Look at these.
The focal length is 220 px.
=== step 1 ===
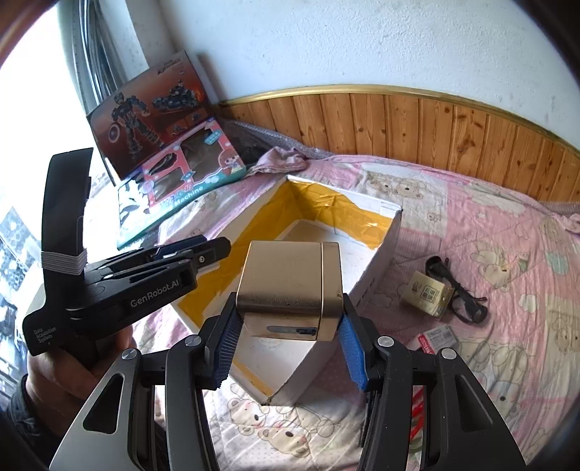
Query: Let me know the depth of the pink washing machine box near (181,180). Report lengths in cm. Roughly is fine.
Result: approx. 62 cm
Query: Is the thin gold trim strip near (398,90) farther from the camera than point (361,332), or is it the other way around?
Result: the thin gold trim strip near (398,90)
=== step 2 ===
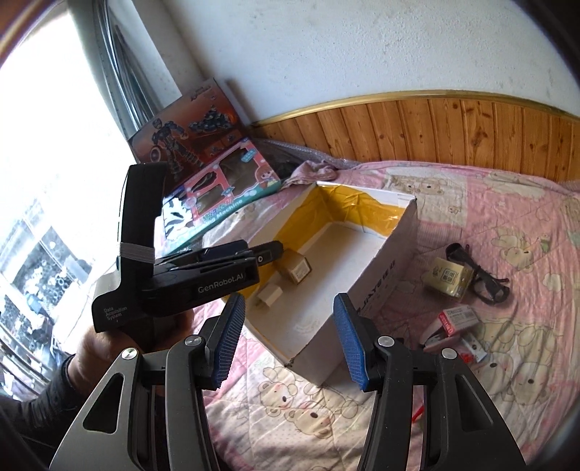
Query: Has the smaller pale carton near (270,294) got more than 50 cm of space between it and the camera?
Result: no
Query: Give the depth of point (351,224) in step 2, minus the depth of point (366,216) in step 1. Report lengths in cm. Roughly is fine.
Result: 13 cm
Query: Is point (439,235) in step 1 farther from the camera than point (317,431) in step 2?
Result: yes
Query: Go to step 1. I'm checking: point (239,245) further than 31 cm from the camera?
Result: yes
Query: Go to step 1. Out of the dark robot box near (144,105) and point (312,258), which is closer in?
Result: point (312,258)
